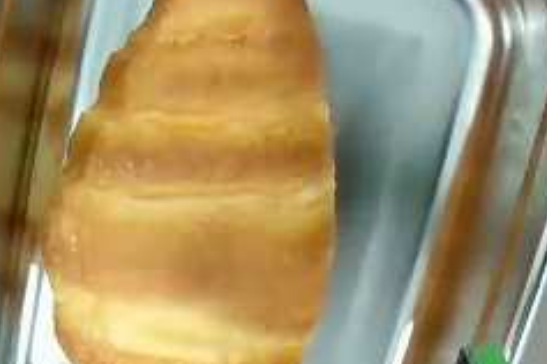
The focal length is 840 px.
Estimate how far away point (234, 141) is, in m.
0.17
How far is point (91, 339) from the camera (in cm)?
18.2
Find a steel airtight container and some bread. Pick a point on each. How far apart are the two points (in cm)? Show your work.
Steel airtight container: at (543, 111), depth ≈ 16.7 cm
Bread: at (192, 224), depth ≈ 17.3 cm
Gap in the image plane ≈ 7.7 cm
Depth gap = 17.3 - 16.7 = 0.6 cm
Total distance = √(gap in the image plane² + depth gap²) = √(7.7² + 0.6²) = 7.7 cm
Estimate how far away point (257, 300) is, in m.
0.17
